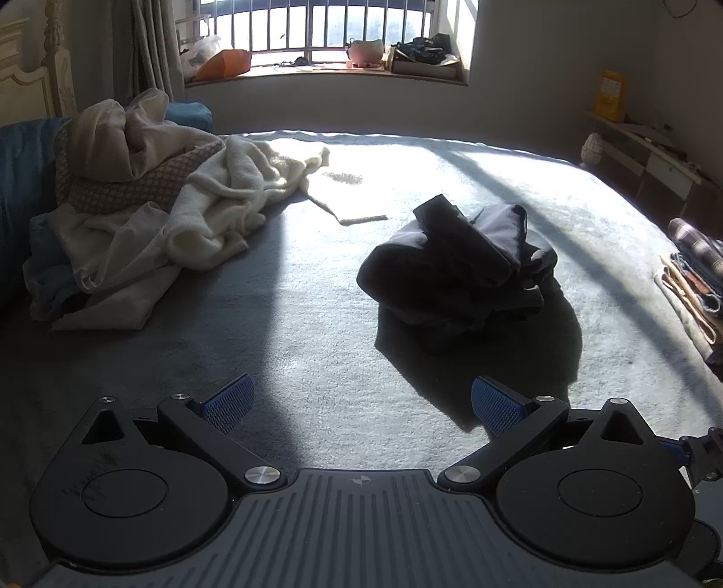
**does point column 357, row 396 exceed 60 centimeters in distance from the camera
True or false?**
false

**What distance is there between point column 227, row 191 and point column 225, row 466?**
50.5 centimeters

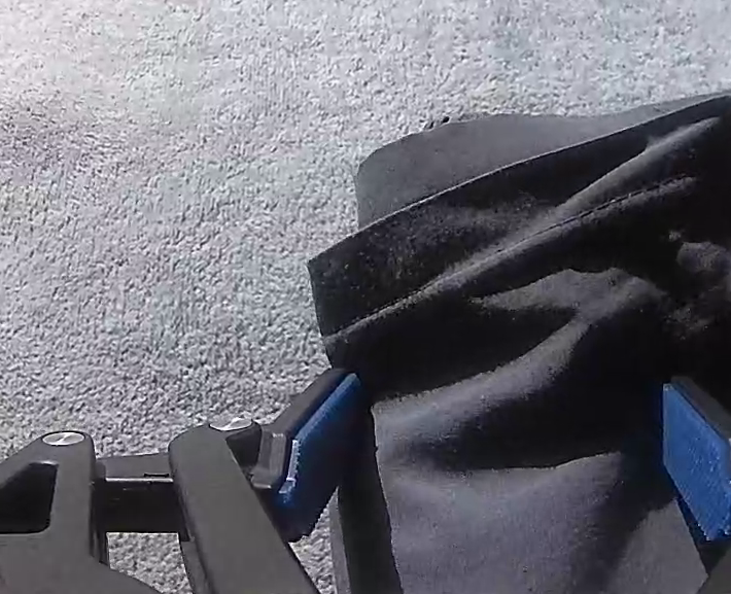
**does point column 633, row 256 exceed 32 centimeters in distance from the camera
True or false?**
false

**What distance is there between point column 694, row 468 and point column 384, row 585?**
6.3 centimeters

